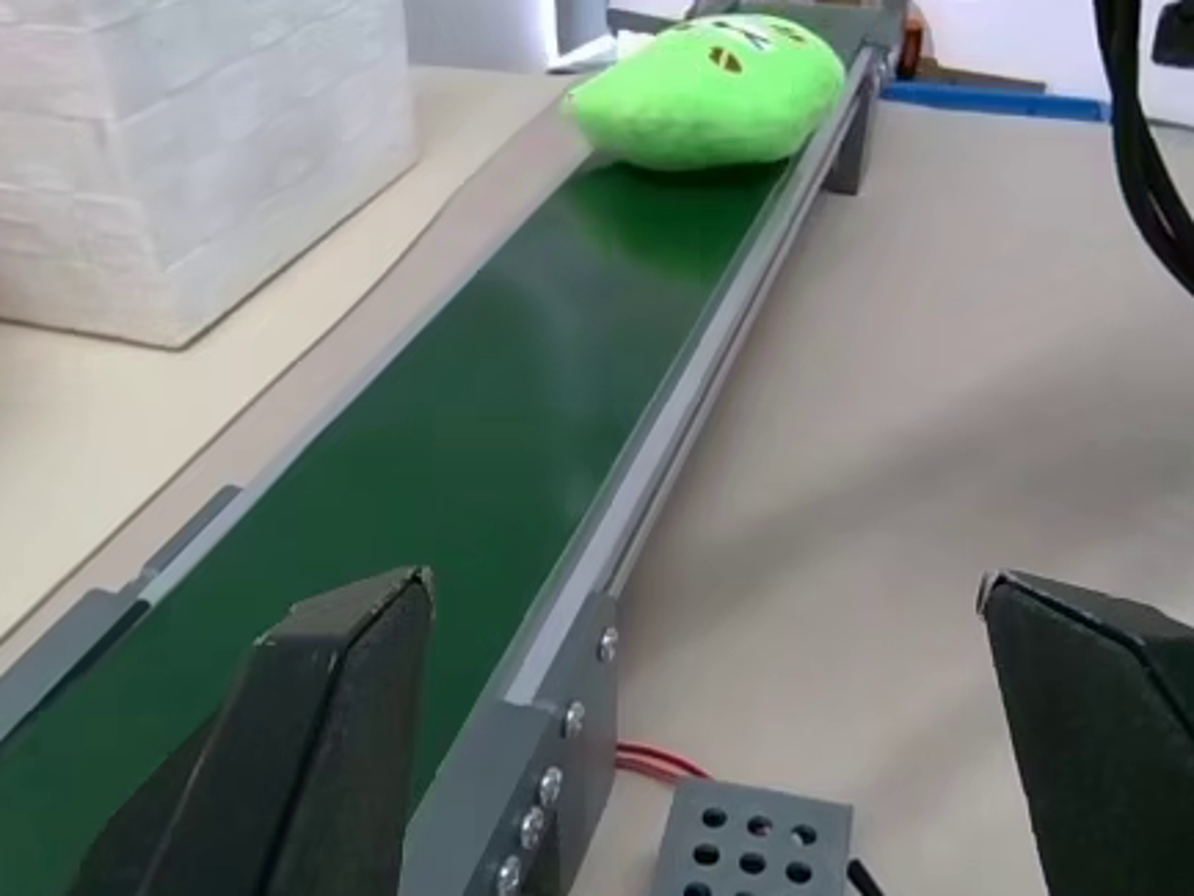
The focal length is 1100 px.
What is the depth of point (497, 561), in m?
0.24
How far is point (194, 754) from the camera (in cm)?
7.0
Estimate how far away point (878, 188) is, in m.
0.55
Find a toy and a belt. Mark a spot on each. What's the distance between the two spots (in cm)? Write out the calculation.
Toy: at (707, 89), depth ~ 40.4 cm
Belt: at (365, 478), depth ~ 26.9 cm
Gap in the image plane ~ 18.0 cm
Depth gap = 40.4 - 26.9 = 13.5 cm
Total distance = sqrt(gap in the image plane**2 + depth gap**2) = sqrt(18.0**2 + 13.5**2) = 22.5 cm
